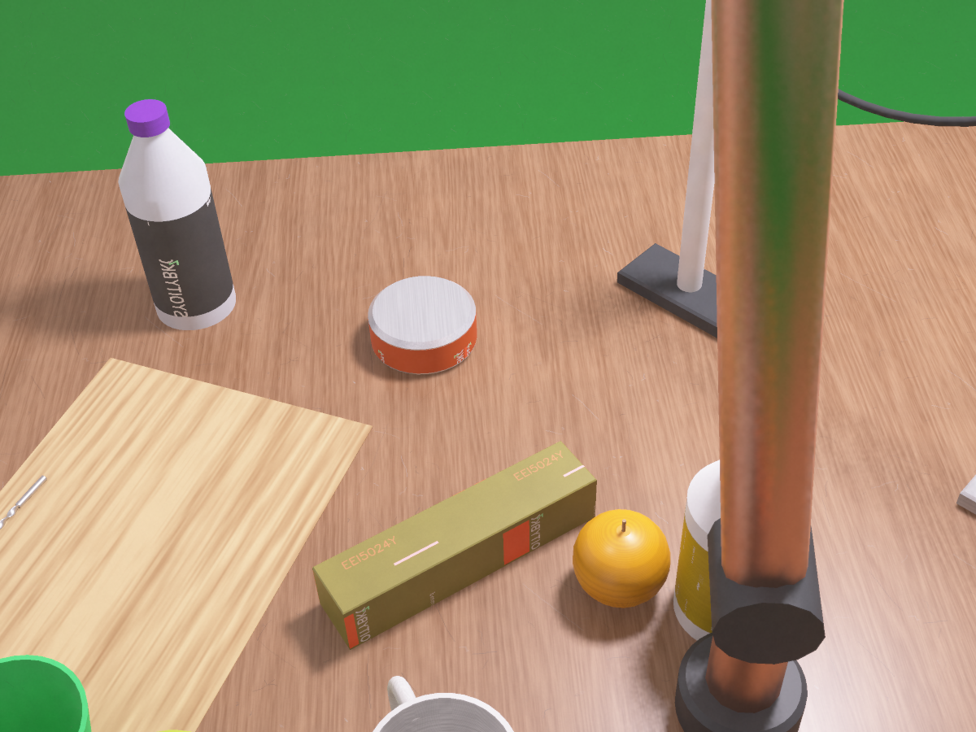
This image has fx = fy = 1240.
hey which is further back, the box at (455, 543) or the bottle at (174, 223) the bottle
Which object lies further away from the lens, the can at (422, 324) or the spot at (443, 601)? the can at (422, 324)
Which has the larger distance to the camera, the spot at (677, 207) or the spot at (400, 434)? the spot at (677, 207)
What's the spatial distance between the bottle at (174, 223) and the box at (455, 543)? 339 mm
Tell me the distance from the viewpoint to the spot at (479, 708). 653 mm
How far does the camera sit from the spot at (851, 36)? 2615 mm
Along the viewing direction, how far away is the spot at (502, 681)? 773 mm
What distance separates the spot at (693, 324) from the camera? 994 mm
